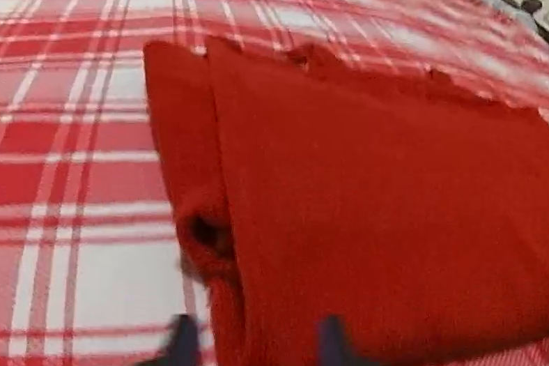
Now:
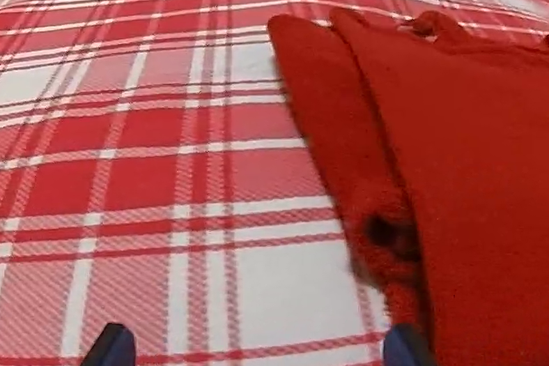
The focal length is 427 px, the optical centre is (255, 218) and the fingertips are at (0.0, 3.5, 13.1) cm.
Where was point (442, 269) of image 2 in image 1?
[256, 266]
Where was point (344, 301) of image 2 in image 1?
[171, 293]
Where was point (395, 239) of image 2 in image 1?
[216, 239]
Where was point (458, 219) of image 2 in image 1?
[279, 223]
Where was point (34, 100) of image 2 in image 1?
out of view
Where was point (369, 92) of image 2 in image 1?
[216, 113]
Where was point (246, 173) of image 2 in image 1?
[101, 180]
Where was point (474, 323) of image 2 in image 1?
[289, 317]
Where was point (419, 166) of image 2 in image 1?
[248, 176]
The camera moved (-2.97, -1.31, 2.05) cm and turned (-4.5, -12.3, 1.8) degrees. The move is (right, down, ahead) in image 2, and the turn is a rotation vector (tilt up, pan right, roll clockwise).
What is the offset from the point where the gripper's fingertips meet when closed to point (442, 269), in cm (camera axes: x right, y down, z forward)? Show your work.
In image 1: (256, 266)
Lens distortion: too large to triangulate
Estimated depth ~ 14.4 cm
Right of the camera ~ 6.8 cm
Down from the camera ~ 1.9 cm
Offset = (right, down, depth) - fingertips = (6.8, 1.9, 14.4) - (0.0, 3.5, 13.1) = (6.8, -1.6, 1.3) cm
Would closing now pinch that exact spot? no
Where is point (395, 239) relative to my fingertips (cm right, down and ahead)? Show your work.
In image 1: (216, 239)
Lens distortion: small
With the camera's turn undone = (216, 239) rotated by (4.5, 12.3, -1.8) degrees = (308, 205)
Disparity in x = 308 - 395 = -87 px
Pixels from centre = 308 - 255 = 53 px
Depth = (focal length * move right - pixels from centre * move ahead) / disparity = (427 * (-2.97) - 53 * 2.05) / (-87) = (-1268.19 - 108.65) / (-87) = -1376.84 / (-87) = 15.8 cm
Right of the camera ~ 5.4 cm
Down from the camera ~ 0.8 cm
Offset = (right, down, depth) - fingertips = (5.4, 0.8, 15.8) - (0.0, 3.5, 13.1) = (5.4, -2.7, 2.7) cm
Would closing now pinch that exact spot? no
